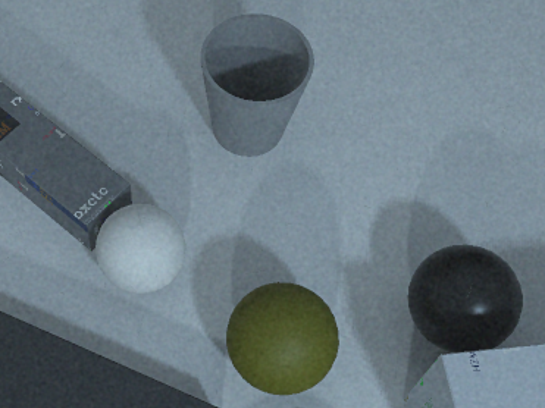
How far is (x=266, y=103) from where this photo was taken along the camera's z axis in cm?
56.1

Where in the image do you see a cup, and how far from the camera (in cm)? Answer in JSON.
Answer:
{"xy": [254, 74], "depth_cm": 63.5}

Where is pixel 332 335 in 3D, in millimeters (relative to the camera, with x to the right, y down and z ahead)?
(34, 75, 522)

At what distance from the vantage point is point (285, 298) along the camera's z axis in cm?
51.7

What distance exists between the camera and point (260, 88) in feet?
2.117

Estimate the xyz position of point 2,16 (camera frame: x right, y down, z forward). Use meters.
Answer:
(-0.207, -0.144, 0.673)

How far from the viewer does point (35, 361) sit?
0.519 meters

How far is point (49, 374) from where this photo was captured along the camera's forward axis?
20.32 inches

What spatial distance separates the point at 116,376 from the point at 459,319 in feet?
0.660

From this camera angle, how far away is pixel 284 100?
563 millimetres

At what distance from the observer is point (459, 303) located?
531 mm

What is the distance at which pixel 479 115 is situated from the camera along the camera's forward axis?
671 millimetres

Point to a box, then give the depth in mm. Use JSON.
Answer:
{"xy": [11, 135], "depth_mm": 578}
